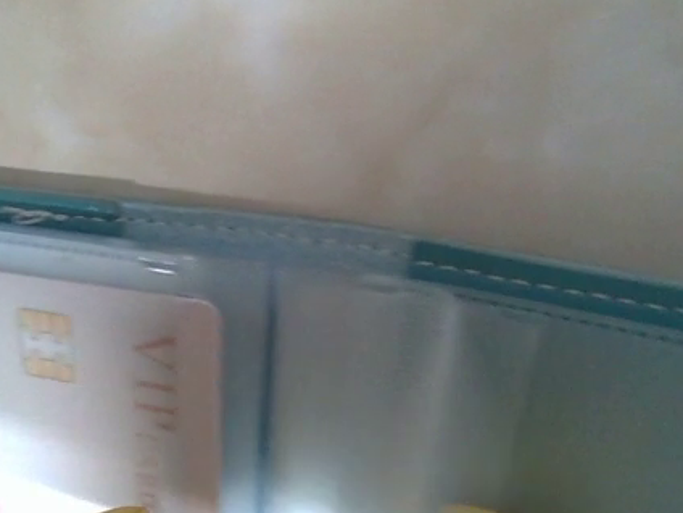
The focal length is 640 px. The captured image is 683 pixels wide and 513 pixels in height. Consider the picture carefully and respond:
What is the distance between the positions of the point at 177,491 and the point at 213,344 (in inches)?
1.08

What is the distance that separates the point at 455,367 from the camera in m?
0.091

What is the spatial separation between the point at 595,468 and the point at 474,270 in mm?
34

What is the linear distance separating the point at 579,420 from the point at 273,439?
45 mm

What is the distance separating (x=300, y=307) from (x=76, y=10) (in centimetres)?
5.2

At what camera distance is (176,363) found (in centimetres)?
9.5

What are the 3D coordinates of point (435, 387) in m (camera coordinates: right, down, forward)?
(0.013, 0.019, 0.092)

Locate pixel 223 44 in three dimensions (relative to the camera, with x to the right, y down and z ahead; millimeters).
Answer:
(-16, -28, 85)

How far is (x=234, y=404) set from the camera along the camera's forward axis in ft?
0.315

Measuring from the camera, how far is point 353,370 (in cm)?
9.3

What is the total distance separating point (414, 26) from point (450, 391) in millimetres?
49

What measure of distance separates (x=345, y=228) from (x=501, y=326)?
1.01 inches

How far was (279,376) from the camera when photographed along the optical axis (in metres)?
0.095

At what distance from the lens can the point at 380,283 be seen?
0.295ft

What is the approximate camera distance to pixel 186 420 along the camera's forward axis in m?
0.097

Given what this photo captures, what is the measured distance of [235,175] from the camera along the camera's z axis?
0.090 metres

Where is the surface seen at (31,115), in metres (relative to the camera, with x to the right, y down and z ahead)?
(-0.046, -0.021, 0.092)

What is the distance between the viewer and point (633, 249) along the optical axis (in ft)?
0.281
